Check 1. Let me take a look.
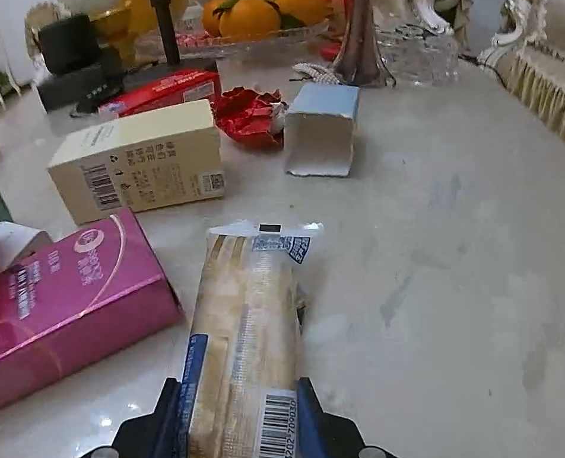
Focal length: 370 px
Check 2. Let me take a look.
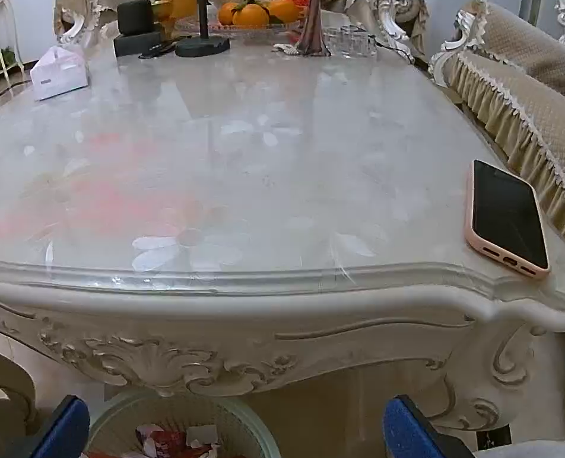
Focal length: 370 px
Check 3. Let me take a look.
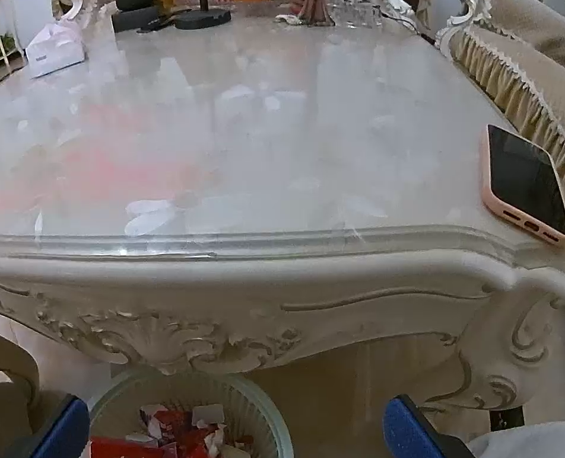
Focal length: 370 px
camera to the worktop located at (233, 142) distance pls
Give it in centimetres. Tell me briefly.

25.8 centimeters or so.

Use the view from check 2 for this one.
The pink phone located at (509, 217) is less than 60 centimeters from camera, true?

Yes

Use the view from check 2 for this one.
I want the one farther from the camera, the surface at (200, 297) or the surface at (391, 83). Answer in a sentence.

It's the surface at (391, 83).

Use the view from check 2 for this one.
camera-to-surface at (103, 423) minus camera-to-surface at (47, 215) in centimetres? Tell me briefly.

11.1 centimeters farther.

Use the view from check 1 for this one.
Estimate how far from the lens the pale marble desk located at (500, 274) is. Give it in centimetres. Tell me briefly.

Estimated at 16.2 centimeters.

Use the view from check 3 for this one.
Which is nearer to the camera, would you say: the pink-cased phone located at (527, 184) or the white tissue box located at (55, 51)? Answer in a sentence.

It's the pink-cased phone.

